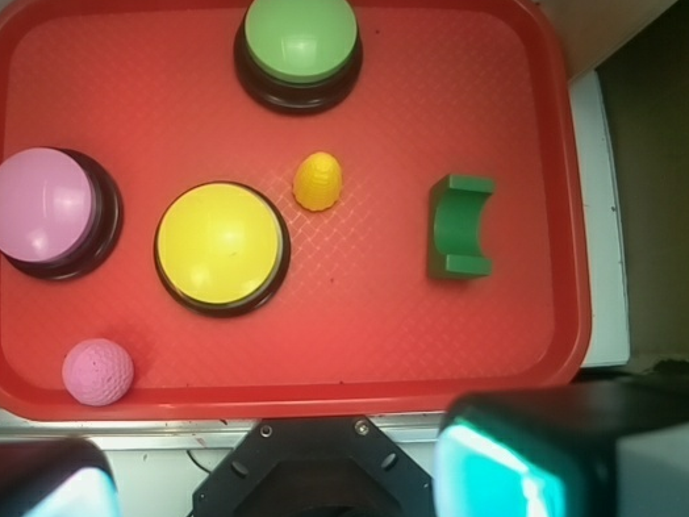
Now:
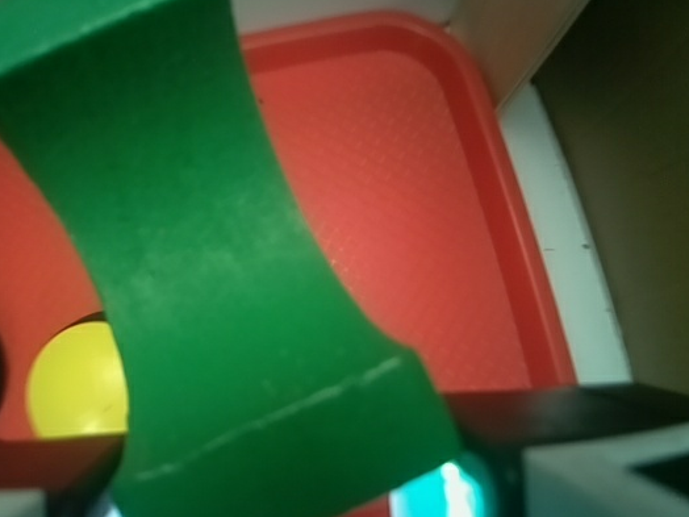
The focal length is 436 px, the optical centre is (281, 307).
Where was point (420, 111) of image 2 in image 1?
[506, 70]
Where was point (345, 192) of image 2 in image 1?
[435, 123]
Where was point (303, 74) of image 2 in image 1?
[415, 16]
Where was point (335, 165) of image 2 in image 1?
[431, 99]
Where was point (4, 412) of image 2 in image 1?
[114, 258]
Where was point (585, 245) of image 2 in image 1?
[613, 207]
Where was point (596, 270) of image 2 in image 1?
[617, 229]
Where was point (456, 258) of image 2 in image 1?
[514, 196]
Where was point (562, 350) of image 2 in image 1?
[583, 281]
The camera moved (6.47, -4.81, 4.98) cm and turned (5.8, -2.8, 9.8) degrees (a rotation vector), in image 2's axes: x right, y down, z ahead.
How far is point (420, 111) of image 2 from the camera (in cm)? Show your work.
Match in image 1: (506, 70)
Lens distortion: too large to triangulate
Depth by eye ≈ 26.4 cm
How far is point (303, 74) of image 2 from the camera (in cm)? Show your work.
Match in image 1: (415, 16)
Lens distortion: too large to triangulate
Depth by eye ≈ 26.9 cm
